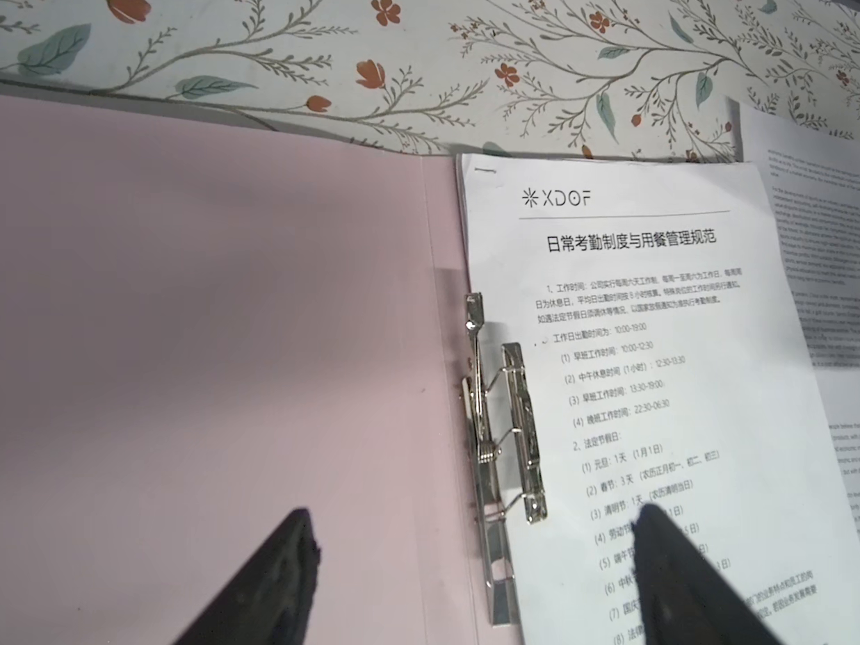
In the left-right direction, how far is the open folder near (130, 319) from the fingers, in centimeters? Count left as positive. +12.8
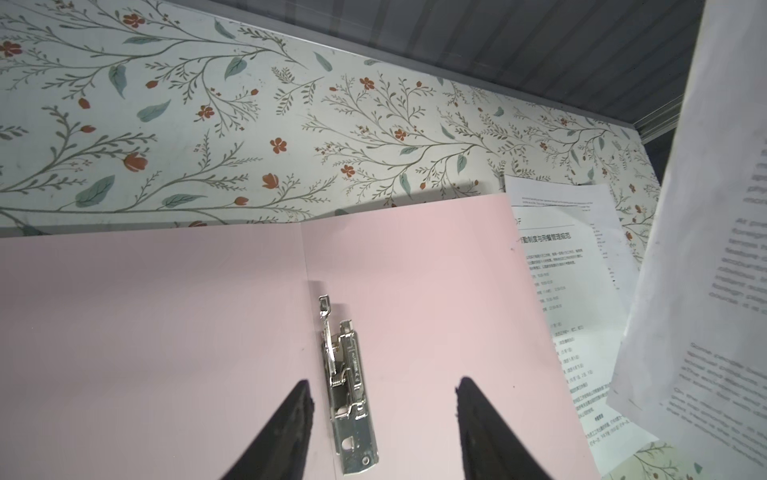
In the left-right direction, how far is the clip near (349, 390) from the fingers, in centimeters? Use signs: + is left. +2.7
